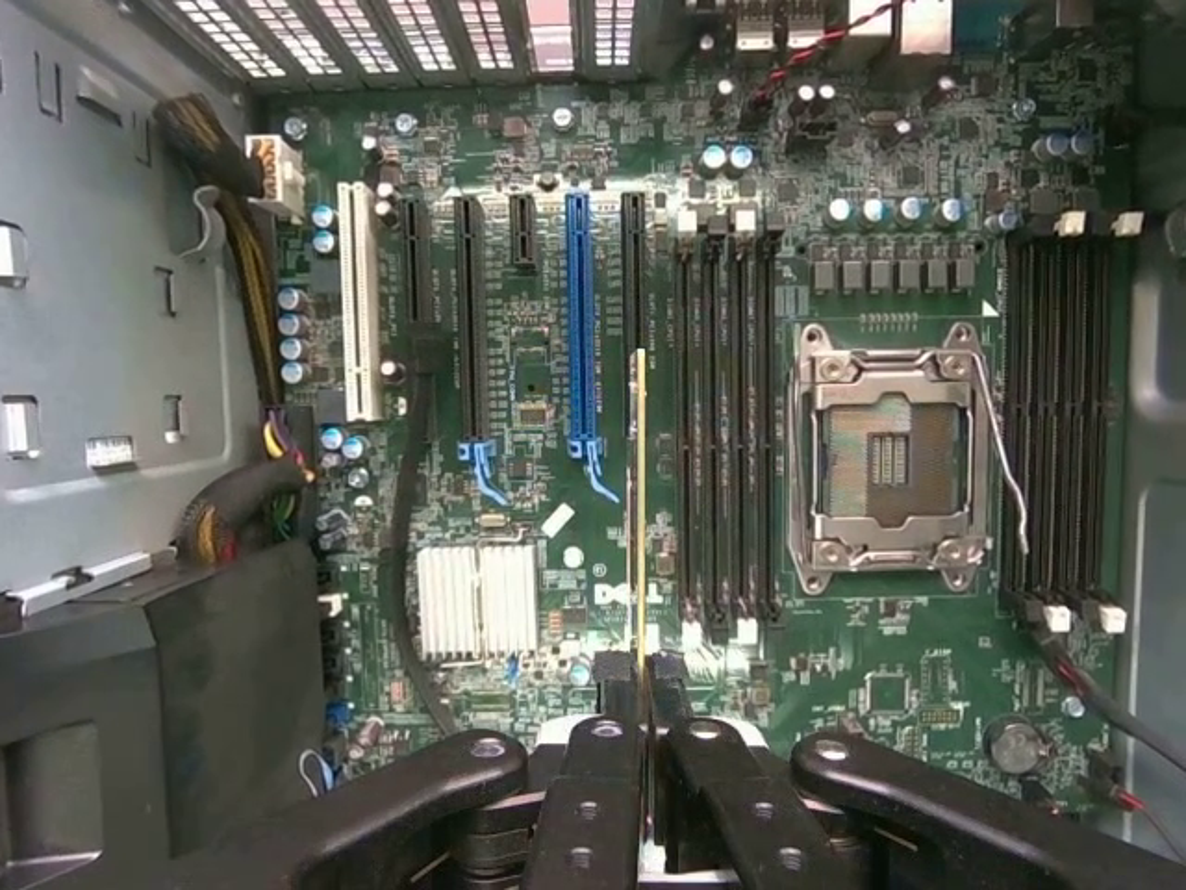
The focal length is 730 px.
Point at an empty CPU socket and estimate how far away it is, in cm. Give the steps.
Position in the image: (886, 455)
Endpoints: (888, 350), (890, 571)
Size in the image = √((890 - 888)² + (571 - 350)²) = 221 px
Real size ≈ 8.4 cm
Distance = focal length × real size / size in the image = 730 × 8.4 / 221 = 27.7 cm
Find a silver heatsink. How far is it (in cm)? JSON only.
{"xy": [479, 597], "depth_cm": 28.0}
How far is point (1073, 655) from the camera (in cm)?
28.3
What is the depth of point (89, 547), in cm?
18.2
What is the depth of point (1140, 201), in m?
0.269
